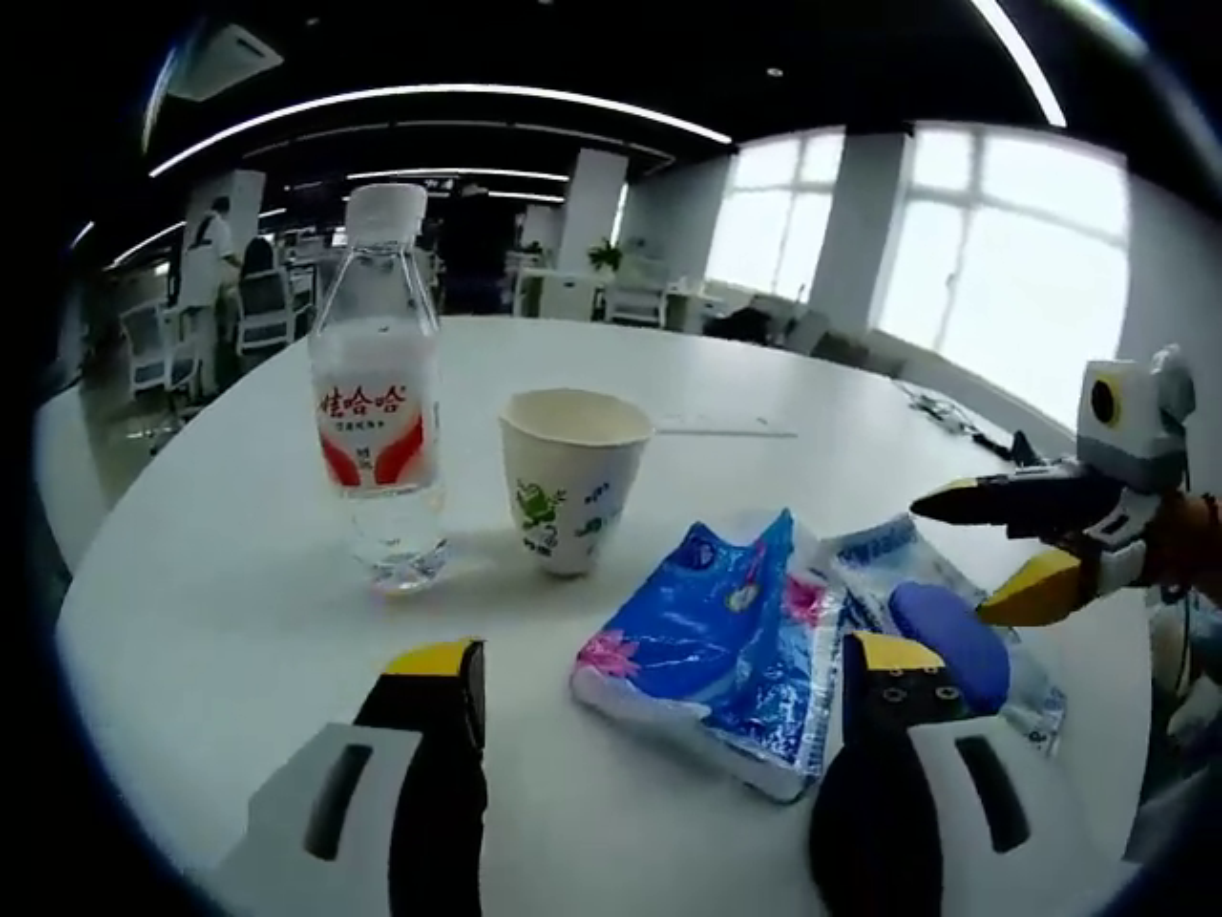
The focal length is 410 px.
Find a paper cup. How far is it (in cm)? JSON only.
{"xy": [575, 444], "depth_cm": 15.7}
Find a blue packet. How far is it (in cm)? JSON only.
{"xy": [718, 658], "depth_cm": 14.7}
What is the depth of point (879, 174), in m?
2.02
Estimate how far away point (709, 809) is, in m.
0.11
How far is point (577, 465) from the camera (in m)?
0.16
